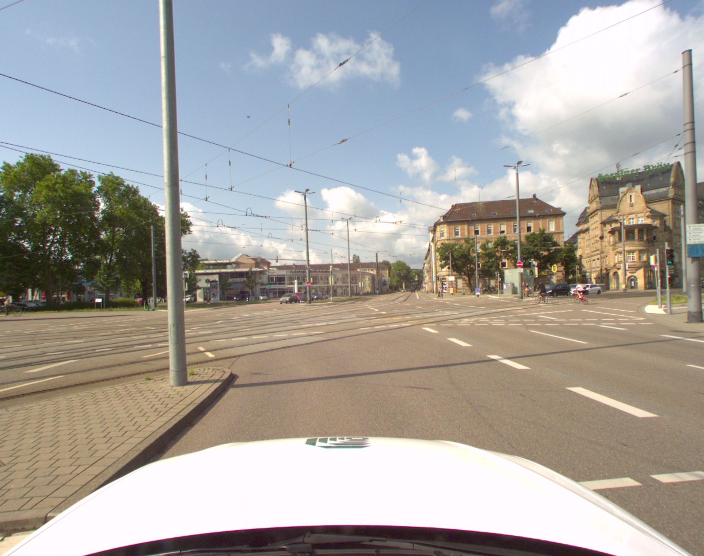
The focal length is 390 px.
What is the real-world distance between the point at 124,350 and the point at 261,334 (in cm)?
481

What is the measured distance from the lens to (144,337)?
1429 centimetres

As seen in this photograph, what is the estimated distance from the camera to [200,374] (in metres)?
6.55

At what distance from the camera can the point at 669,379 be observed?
6.81 m

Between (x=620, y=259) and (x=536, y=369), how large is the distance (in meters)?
86.7

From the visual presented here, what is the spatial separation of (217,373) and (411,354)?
15.6 feet

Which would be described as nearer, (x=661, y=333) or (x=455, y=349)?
(x=455, y=349)

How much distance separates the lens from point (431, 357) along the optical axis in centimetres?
911

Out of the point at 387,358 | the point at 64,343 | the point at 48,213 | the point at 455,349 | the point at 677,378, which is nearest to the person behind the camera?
the point at 677,378

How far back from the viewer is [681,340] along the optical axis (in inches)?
465

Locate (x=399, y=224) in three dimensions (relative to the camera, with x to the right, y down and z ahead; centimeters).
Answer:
(291, -328, 2452)

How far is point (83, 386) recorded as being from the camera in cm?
640

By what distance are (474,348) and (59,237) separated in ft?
183

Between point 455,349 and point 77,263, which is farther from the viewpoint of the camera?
point 77,263

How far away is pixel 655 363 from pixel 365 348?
6246 millimetres

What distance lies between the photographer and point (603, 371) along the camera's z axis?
7.52 m

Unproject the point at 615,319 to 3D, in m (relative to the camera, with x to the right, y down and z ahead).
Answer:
(12.01, 1.91, 18.33)

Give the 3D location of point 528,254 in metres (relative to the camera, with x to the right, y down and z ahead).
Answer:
(32.08, -4.06, 72.83)

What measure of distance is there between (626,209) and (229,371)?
97.4 meters

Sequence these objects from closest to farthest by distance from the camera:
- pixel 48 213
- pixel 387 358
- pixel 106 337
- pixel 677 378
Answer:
pixel 677 378
pixel 387 358
pixel 106 337
pixel 48 213

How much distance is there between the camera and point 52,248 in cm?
4658

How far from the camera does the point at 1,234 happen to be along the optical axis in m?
43.9
